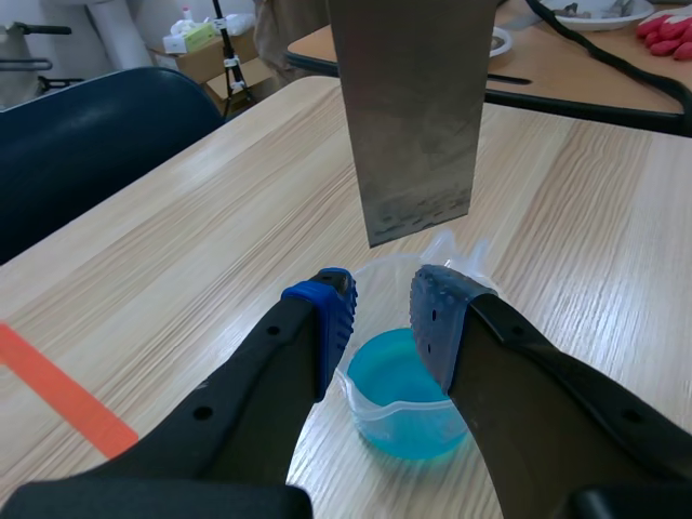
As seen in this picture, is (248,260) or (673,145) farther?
(673,145)

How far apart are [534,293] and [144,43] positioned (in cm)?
236.5

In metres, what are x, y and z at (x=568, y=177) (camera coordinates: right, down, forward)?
(0.215, -0.089, 0.414)

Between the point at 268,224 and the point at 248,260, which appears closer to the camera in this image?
the point at 248,260

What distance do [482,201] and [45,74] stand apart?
7.920ft

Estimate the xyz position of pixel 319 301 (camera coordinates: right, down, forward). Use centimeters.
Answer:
(-0.8, 0.9, 11.5)

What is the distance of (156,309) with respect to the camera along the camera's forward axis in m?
0.341

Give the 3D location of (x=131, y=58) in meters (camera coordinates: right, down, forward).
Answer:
(-1.060, -1.019, 2.043)

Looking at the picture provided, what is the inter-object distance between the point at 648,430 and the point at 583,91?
22.97 inches

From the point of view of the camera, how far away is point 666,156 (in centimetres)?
42.7

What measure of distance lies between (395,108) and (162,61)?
7.603 feet

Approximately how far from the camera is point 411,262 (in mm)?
238

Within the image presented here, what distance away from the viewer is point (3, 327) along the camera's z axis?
1.126 ft

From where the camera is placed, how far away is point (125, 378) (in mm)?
298

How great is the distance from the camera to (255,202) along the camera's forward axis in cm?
43.1

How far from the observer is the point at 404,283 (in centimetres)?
24.9

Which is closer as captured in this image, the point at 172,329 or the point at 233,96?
the point at 172,329

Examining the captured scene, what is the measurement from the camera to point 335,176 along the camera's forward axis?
45.1 cm

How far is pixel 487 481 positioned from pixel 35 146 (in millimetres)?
566

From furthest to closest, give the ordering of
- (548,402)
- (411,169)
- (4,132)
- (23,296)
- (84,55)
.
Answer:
1. (84,55)
2. (4,132)
3. (23,296)
4. (411,169)
5. (548,402)

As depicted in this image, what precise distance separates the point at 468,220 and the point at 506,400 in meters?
0.301

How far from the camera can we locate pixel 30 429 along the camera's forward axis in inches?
10.87

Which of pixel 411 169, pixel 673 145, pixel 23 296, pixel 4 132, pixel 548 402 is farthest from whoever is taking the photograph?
pixel 4 132
